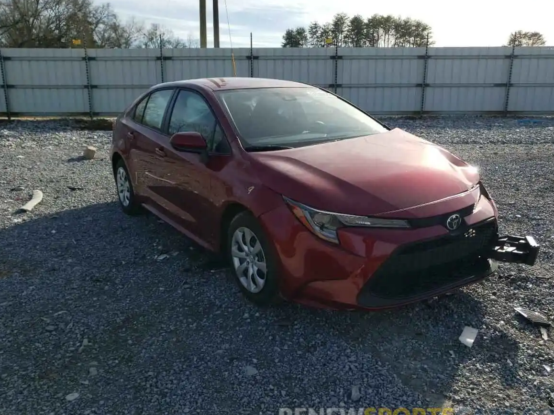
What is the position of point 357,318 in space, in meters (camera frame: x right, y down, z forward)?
(0.56, 0.78, 3.50)

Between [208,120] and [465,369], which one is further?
[208,120]

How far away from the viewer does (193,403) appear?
2.70 metres

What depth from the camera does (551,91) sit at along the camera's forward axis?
54.6 ft

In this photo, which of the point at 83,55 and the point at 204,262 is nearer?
the point at 204,262

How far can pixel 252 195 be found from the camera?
3472 millimetres

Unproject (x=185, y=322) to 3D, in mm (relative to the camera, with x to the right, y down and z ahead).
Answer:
(-647, 821, 3557)

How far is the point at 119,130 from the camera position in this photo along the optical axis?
6057mm

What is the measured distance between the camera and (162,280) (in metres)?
4.25

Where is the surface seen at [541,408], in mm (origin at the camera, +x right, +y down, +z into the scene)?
(1380, 1050, 2572)

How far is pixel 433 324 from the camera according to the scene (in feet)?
11.1

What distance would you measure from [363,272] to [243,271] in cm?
105

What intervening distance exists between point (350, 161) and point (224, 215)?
105 centimetres

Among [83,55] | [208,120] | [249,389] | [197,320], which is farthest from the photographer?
[83,55]

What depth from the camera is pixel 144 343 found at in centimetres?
331

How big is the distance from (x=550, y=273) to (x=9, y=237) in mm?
5310

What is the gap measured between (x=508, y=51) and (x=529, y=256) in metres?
15.2

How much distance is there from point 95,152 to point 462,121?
11.0 meters

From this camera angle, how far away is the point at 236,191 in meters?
3.64

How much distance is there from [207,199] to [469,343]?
2189 mm

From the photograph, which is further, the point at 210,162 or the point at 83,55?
the point at 83,55

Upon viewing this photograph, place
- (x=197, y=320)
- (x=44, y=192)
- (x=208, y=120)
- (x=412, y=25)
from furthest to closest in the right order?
1. (x=412, y=25)
2. (x=44, y=192)
3. (x=208, y=120)
4. (x=197, y=320)

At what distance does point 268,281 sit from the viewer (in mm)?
3390
